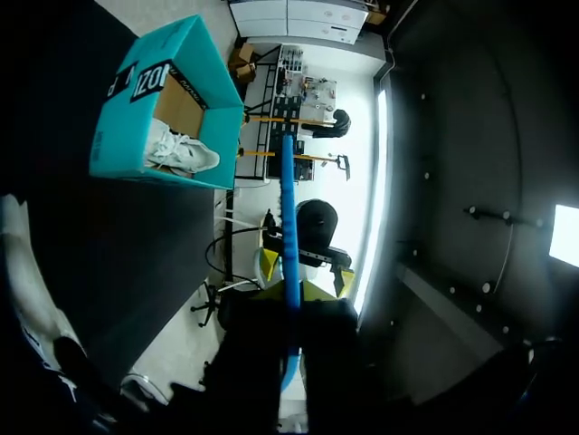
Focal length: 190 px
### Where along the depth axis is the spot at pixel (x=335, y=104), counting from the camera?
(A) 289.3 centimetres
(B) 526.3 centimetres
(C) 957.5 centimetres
(A) 289.3 centimetres

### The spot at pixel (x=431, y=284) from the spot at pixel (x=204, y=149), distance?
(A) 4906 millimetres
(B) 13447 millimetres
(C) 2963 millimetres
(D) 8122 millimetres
(C) 2963 millimetres

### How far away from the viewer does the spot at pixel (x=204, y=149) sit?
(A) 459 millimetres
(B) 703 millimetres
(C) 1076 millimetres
(A) 459 millimetres

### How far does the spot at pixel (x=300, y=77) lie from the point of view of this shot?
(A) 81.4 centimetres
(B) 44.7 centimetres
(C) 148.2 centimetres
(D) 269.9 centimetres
(D) 269.9 centimetres

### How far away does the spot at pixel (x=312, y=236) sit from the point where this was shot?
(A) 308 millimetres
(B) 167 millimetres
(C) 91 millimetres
(A) 308 millimetres

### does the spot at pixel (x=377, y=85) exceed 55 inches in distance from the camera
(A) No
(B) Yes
(B) Yes

